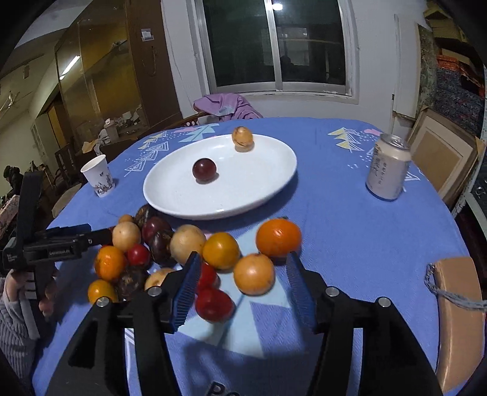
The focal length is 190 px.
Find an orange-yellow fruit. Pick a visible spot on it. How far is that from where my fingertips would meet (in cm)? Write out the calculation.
Where the fingertips would meet: at (246, 259), depth ≈ 12.9 cm
Orange-yellow fruit: at (254, 274), depth ≈ 15.5 cm
Forward = object depth − fingertip depth = 15.5 − 12.9 = 2.6 cm
Right of the fingertips ≈ 0.8 cm
Down from the fingertips ≈ 2.1 cm
Straight-line distance = √(forward² + right² + down²) = √(2.6² + 0.8² + 2.1²) = 3.4 cm
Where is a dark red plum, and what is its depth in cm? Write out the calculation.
Pixel: (204, 170)
Opposite edges: (199, 159), (210, 182)
Span in the image = √((210 − 199)² + (182 − 159)²) = 25 px
Actual span ≈ 4.3 cm
Distance from the camera = focal length × actual span / span in the image = 190 × 4.3 / 25 = 32.7 cm
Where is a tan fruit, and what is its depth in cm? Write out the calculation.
Pixel: (242, 139)
Opposite edges: (239, 126), (246, 152)
Span in the image = √((246 − 239)² + (152 − 126)²) = 27 px
Actual span ≈ 5.4 cm
Distance from the camera = focal length × actual span / span in the image = 190 × 5.4 / 27 = 38.0 cm
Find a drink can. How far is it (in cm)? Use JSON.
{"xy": [388, 167], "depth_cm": 19.9}
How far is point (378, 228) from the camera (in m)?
0.196
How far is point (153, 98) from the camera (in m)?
1.034
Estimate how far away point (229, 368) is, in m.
0.112
